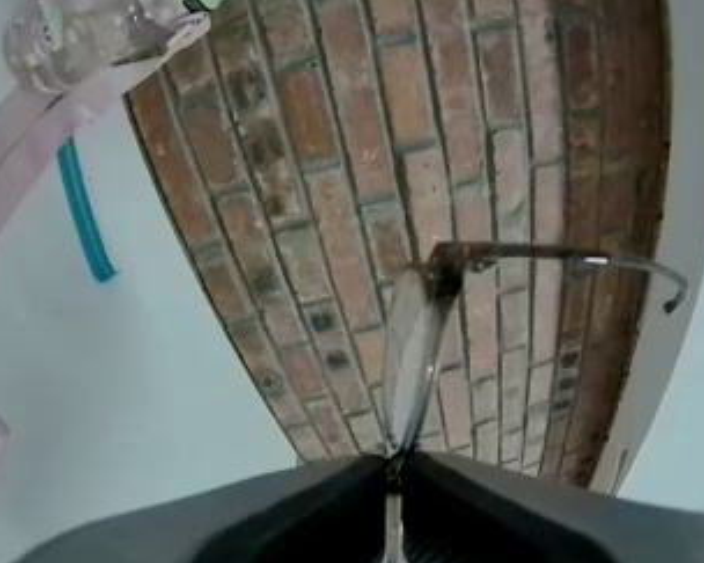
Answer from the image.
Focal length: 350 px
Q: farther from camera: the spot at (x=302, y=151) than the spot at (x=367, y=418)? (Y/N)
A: N
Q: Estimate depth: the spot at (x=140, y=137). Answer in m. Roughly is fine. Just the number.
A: 0.39
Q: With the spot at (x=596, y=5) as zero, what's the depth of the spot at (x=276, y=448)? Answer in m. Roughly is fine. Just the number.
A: 0.27
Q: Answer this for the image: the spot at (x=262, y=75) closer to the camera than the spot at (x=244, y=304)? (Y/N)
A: Y
